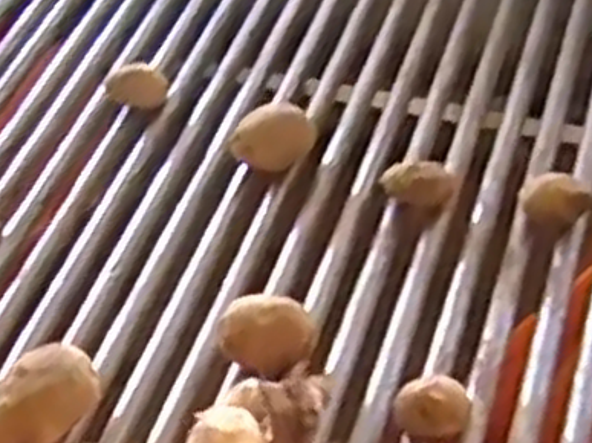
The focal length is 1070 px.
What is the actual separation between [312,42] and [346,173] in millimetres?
186

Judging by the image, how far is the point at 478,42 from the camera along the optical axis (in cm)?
103.0

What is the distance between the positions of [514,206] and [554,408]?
0.189 metres

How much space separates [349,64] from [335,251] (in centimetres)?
22.4

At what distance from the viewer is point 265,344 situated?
753 millimetres

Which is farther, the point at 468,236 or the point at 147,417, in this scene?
the point at 468,236

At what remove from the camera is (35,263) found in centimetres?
88.0

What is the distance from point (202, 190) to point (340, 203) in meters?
0.117

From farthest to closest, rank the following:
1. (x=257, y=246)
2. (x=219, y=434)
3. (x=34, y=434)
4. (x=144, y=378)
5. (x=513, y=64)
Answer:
(x=513, y=64), (x=257, y=246), (x=144, y=378), (x=34, y=434), (x=219, y=434)

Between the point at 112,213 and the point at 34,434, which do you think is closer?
the point at 34,434

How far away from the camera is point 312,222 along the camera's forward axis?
89.0 cm

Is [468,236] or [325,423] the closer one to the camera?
[325,423]

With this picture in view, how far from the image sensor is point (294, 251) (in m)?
0.866

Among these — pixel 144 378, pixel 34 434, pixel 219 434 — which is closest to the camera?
pixel 219 434

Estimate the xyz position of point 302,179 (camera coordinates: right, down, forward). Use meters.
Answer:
(0.005, -0.035, 0.908)

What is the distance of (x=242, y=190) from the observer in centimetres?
89.8

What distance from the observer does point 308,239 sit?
876 millimetres

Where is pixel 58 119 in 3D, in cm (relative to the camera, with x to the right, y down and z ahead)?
(-22.0, -9.4, 98.8)

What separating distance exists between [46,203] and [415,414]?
15.14 inches

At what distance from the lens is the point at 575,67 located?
98.3 cm

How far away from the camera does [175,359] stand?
2.617ft

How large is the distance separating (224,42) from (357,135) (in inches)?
7.58

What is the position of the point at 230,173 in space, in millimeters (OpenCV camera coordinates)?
(-56, -41, 905)
